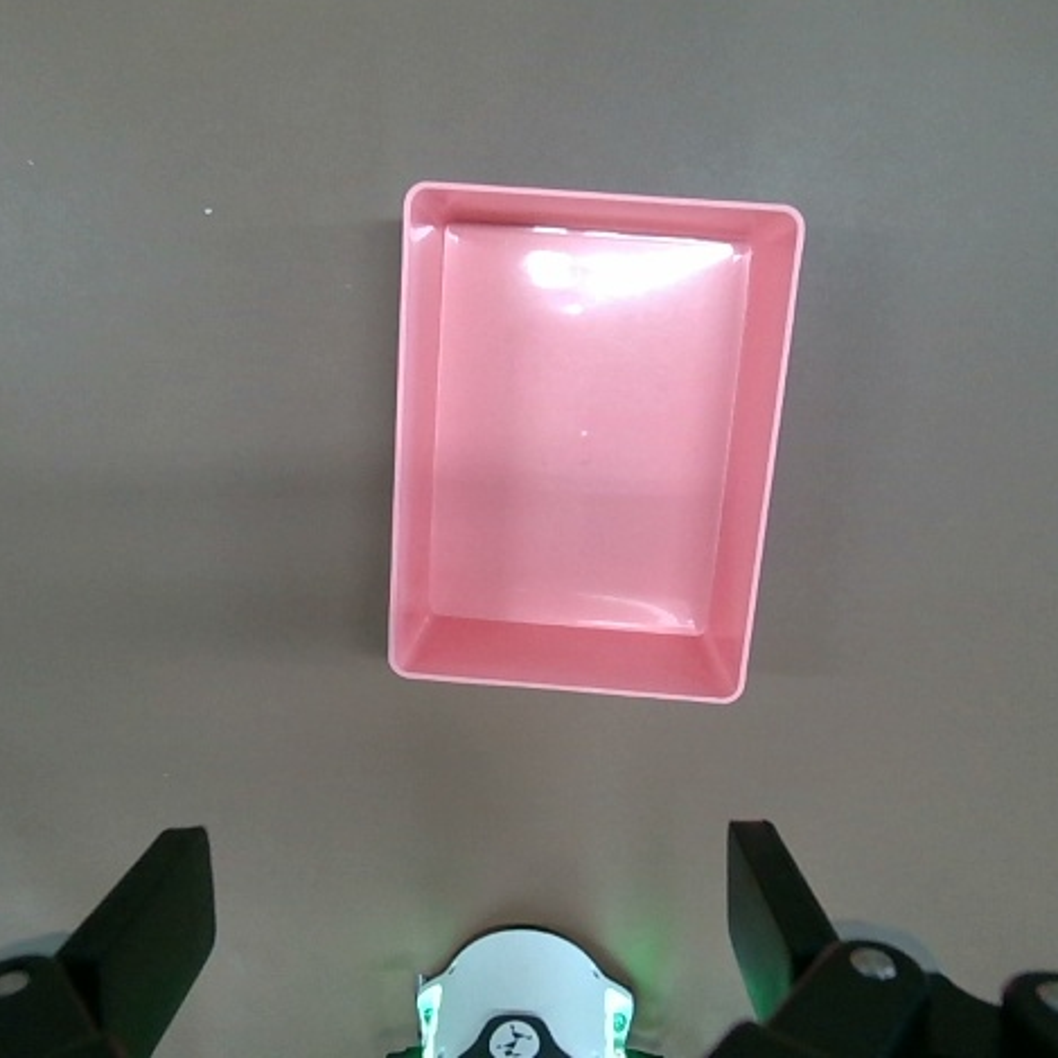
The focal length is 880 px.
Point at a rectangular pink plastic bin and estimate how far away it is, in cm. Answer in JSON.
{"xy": [596, 353], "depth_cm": 63.9}
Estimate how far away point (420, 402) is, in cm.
61.0
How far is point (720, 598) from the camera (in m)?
0.659
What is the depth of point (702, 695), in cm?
59.4
